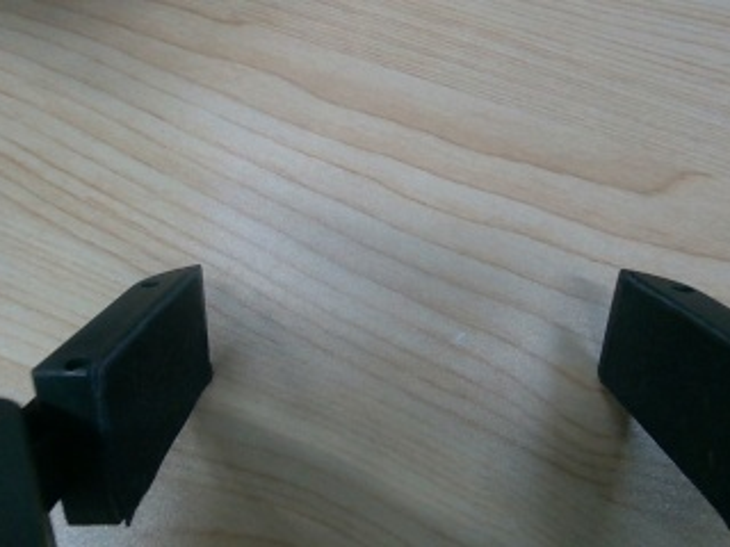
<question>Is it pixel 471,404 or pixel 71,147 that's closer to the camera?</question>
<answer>Pixel 471,404, I think.</answer>
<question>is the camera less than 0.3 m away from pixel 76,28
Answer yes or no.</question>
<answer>Yes</answer>
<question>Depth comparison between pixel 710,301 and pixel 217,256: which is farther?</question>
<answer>Pixel 217,256, it's more distant.</answer>
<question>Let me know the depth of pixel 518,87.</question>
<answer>Roughly 0.141 m.</answer>
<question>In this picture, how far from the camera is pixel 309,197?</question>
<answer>Maybe 0.124 m.</answer>
